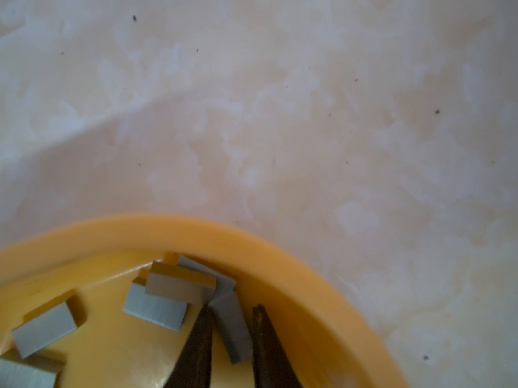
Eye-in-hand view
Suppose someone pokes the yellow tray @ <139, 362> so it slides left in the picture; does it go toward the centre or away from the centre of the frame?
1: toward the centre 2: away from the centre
2
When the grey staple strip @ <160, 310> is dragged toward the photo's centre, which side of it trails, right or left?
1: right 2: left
2
